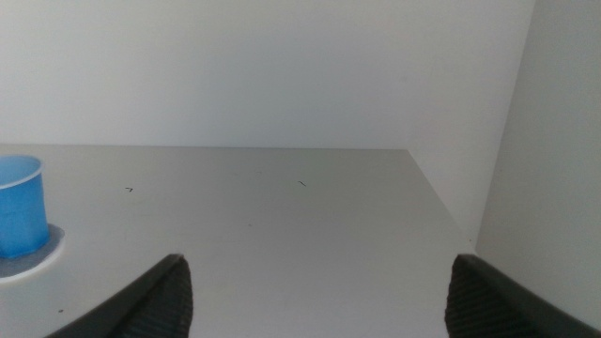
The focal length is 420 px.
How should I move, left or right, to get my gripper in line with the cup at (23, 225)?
Left.

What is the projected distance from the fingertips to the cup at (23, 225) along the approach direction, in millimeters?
245 mm.

